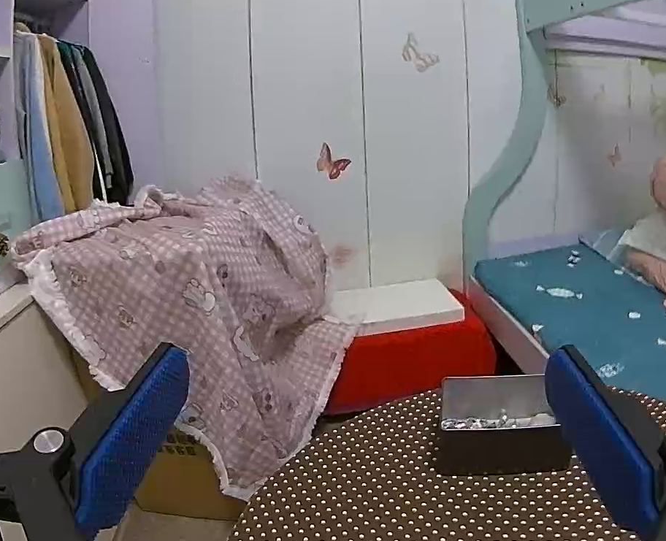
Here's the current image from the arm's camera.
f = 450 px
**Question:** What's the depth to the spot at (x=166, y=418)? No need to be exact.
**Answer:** 0.10 meters

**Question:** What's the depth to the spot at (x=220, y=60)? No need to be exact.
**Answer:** 1.44 meters

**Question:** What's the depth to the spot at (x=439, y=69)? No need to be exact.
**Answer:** 1.50 meters

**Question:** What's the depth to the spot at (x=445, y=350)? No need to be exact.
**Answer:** 1.48 meters

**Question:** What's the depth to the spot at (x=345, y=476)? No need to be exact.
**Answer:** 0.45 meters

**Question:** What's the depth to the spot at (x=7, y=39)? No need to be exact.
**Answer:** 0.83 meters

